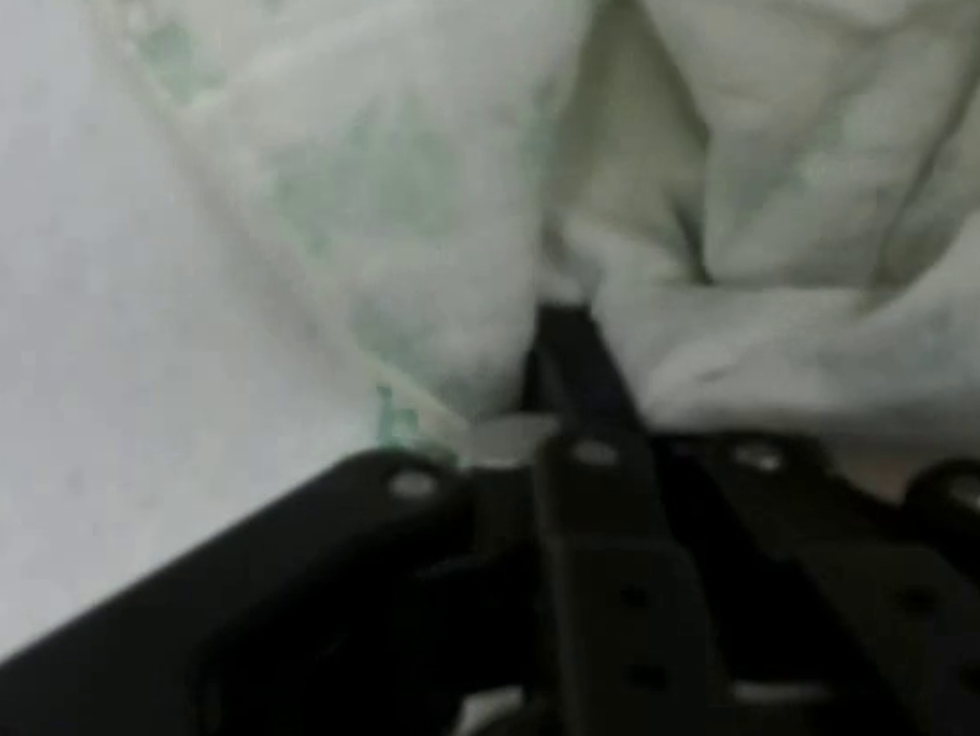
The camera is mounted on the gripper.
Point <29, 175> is 0.0 centimeters above the table.
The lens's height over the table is 15.3 centimeters.
